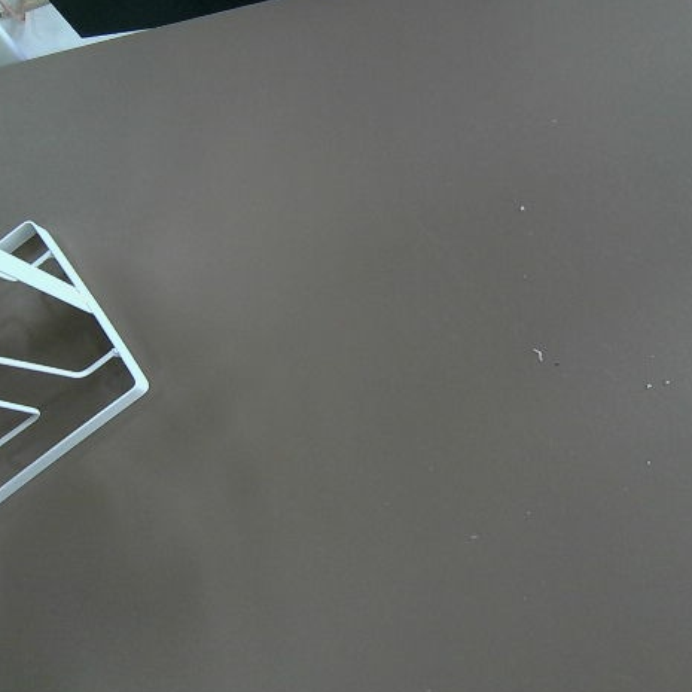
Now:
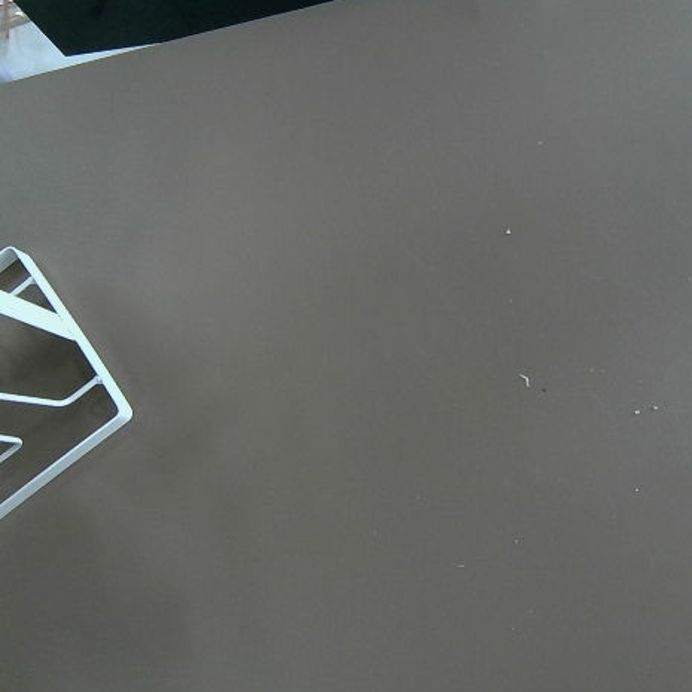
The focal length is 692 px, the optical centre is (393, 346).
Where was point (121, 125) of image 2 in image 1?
[138, 103]
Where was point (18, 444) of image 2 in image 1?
[36, 414]
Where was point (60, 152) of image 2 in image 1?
[77, 129]
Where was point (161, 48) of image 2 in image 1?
[178, 27]
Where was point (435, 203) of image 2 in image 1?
[449, 179]
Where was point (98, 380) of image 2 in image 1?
[115, 352]
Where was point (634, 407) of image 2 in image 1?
[646, 381]
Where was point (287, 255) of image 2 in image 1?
[303, 230]
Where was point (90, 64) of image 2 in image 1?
[107, 43]
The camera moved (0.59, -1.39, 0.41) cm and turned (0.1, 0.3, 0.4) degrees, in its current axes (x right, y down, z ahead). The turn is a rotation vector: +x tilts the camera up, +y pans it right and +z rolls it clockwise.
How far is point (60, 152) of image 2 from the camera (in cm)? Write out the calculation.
Same point in image 1: (77, 129)
Lens distortion: small
With the camera's turn undone = (77, 129) rotated by (-0.1, -0.3, -0.4) degrees = (71, 132)
Parallax in y = 132 - 152 = -20 px
Pixels from centre = 132 - 346 = -214 px
Depth = (focal length * move down - pixels from centre * move ahead) / parallax = (692 * (-1.39) - (-214) * 0.41) / (-20) = (-961.88 - (-87.74)) / (-20) = -874.14 / (-20) = 43.7 cm
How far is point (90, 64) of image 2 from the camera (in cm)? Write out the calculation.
Same point in image 1: (107, 43)
Lens distortion: small
With the camera's turn undone = (107, 43) rotated by (-0.1, -0.3, -0.4) degrees = (101, 46)
Parallax in y = 46 - 64 = -18 px
Pixels from centre = 46 - 346 = -300 px
Depth = (focal length * move down - pixels from centre * move ahead) / parallax = (692 * (-1.39) - (-300) * 0.41) / (-18) = (-961.88 - (-123)) / (-18) = -838.88 / (-18) = 46.6 cm
